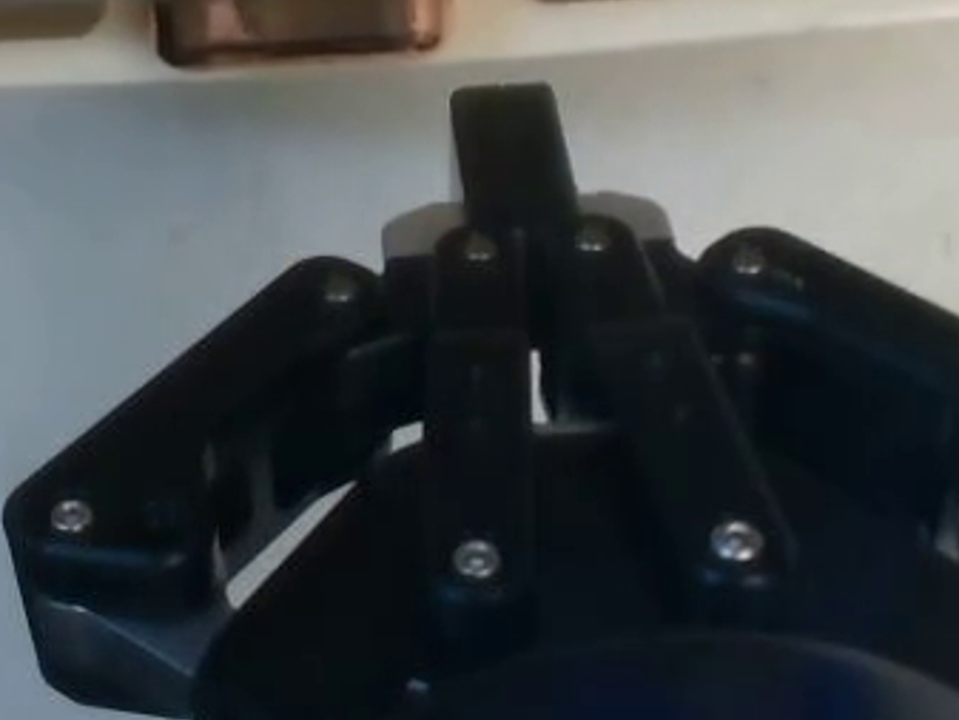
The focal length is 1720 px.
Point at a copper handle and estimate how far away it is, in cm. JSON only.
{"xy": [300, 18], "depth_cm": 25.3}
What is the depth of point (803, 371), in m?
0.18
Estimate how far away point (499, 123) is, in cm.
21.4
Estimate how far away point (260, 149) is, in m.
0.41
